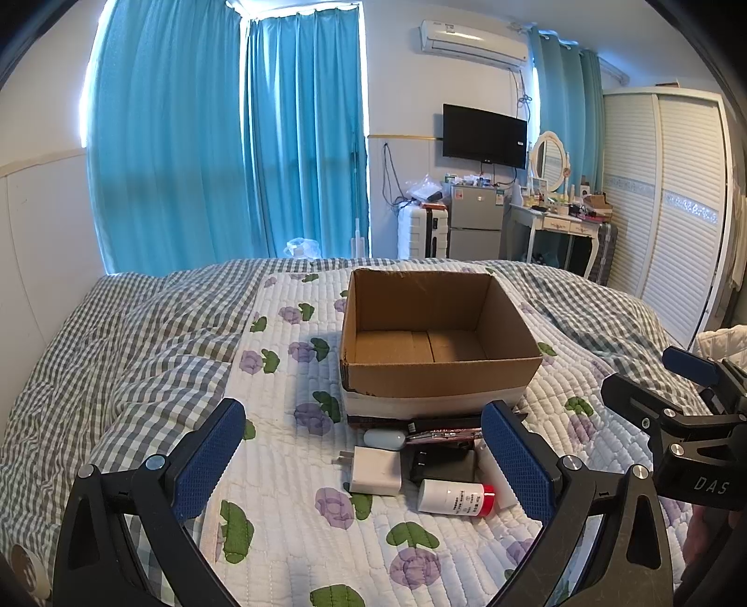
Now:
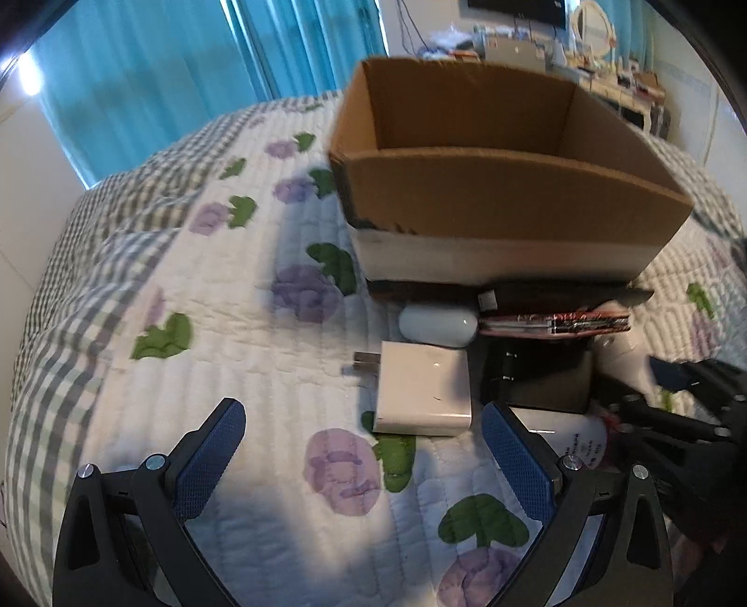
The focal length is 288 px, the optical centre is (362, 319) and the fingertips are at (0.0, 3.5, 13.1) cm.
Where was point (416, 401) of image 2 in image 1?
[373, 475]
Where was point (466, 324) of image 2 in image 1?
[399, 438]
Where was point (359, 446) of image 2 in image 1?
[342, 497]
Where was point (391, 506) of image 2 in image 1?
[360, 526]
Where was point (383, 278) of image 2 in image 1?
[356, 415]
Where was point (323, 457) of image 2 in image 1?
[324, 500]
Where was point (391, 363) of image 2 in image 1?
[359, 456]
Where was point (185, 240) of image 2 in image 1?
[238, 374]
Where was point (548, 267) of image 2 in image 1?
[446, 409]
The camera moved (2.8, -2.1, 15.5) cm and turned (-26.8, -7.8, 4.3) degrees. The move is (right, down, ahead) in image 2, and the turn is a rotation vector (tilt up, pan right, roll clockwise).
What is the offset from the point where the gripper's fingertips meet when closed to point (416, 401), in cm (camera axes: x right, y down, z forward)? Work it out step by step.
Same point in image 1: (373, 475)
Lens distortion: too large to triangulate
Estimated depth: about 14.0 cm
Right of the camera: about 2.8 cm
Down from the camera: about 4.1 cm
Offset = (right, down, depth) - fingertips = (2.8, 4.1, 14.0) - (0.0, 3.5, 13.1) = (2.8, 0.6, 0.9) cm
Would the fingertips close on that exact spot? maybe
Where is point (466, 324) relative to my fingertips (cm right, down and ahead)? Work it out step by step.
Same point in image 1: (399, 438)
Lens distortion: too large to triangulate
Estimated depth: about 15.3 cm
Right of the camera: about 5.8 cm
Down from the camera: about 0.2 cm
Offset = (right, down, depth) - fingertips = (5.8, 0.2, 15.3) - (0.0, 3.5, 13.1) = (5.8, -3.3, 2.2) cm
Would the fingertips close on that exact spot? no
